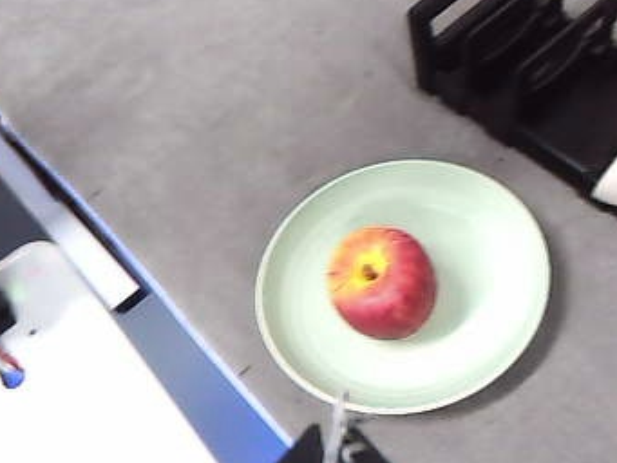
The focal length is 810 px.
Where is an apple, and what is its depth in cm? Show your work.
Position in the image: (382, 281)
Endpoints: (381, 226), (381, 339)
Apparent size = 339 − 226 = 113 px
Physical size ≈ 7.3 cm
Distance from the camera = focal length × physical size / apparent size = 810 × 7.3 / 113 = 52.3 cm
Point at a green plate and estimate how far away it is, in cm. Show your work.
Position in the image: (484, 241)
Endpoints: (256, 286), (547, 286)
Apparent size = 547 − 256 = 291 px
Physical size ≈ 19.8 cm
Distance from the camera = focal length × physical size / apparent size = 810 × 19.8 / 291 = 55.1 cm
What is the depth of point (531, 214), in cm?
58.9
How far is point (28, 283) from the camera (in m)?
0.64
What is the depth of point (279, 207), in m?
0.64
